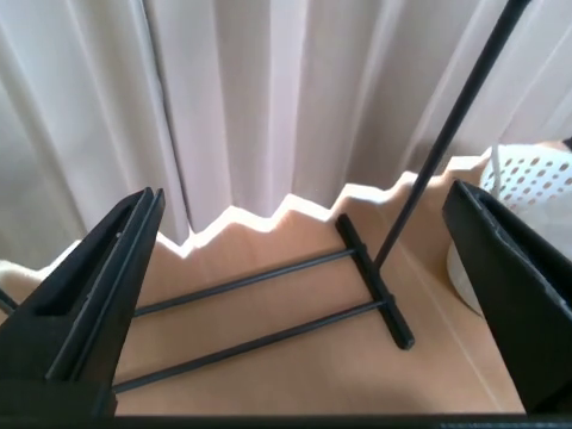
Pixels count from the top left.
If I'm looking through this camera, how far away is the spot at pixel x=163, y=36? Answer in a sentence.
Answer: The spot at pixel x=163, y=36 appears at a camera distance of 60.5 cm.
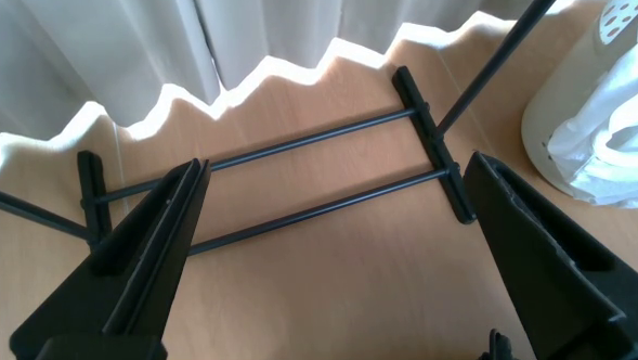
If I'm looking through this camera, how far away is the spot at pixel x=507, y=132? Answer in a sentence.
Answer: The spot at pixel x=507, y=132 appears at a camera distance of 87.0 cm.
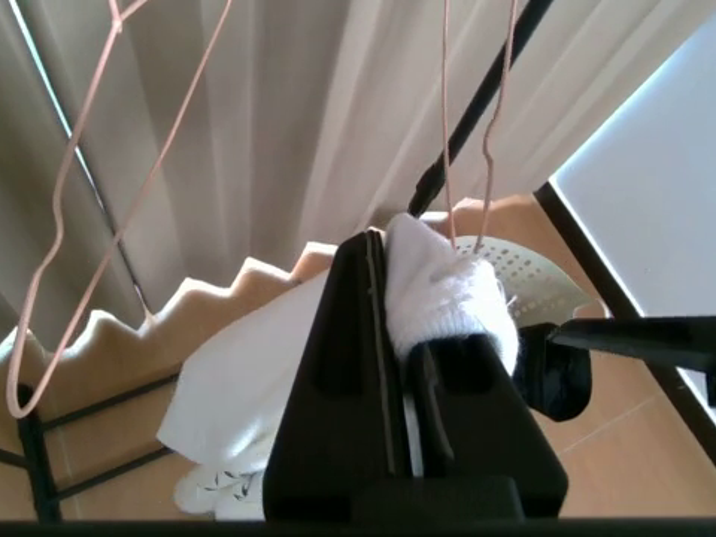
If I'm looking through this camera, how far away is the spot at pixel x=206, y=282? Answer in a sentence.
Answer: The spot at pixel x=206, y=282 appears at a camera distance of 132.9 cm.
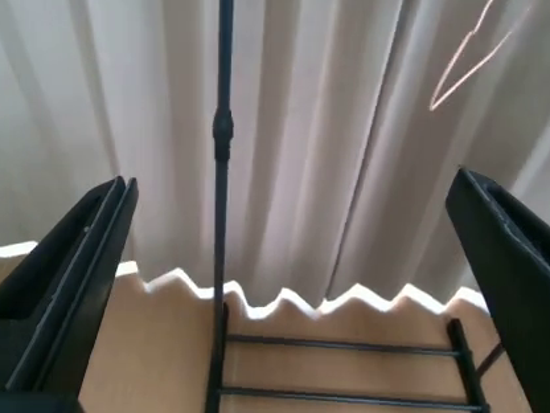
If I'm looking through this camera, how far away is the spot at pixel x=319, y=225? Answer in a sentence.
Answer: The spot at pixel x=319, y=225 appears at a camera distance of 121.9 cm.
